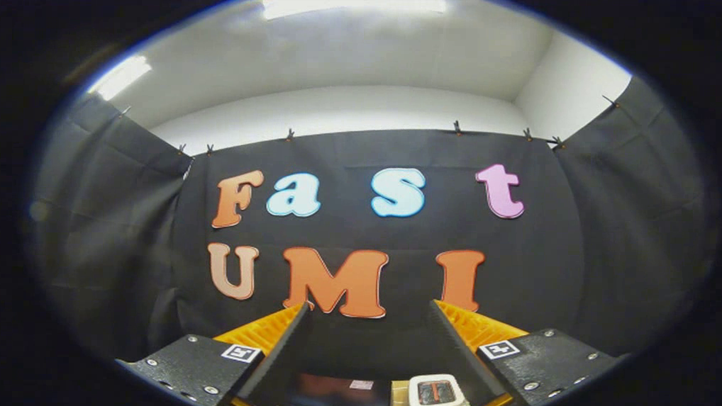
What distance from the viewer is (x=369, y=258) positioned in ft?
2.665

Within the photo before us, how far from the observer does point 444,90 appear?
2375 millimetres

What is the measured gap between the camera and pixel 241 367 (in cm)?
5.7

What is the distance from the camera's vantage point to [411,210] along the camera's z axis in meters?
0.877

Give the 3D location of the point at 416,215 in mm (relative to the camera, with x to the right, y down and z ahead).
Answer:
(211, 50, 864)

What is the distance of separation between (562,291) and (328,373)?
1.049 m

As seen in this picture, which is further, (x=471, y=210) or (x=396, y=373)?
(x=471, y=210)

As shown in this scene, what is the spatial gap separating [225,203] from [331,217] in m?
0.568

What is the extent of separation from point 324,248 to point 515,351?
32.53 inches

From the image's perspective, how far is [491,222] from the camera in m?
0.822

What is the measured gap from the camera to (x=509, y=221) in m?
0.814

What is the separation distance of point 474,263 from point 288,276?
2.349 feet

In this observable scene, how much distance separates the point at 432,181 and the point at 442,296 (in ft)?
1.709

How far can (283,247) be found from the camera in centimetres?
87.8

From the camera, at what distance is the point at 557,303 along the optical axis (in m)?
0.630

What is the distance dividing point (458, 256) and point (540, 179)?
0.641 meters

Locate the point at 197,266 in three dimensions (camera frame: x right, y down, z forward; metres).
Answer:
(-0.829, 0.335, 0.917)

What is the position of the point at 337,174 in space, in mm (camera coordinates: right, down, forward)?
(-101, -139, 976)

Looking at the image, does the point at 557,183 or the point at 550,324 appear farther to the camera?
the point at 557,183

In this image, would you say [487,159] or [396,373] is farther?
[487,159]

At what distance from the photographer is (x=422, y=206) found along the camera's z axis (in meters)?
0.878
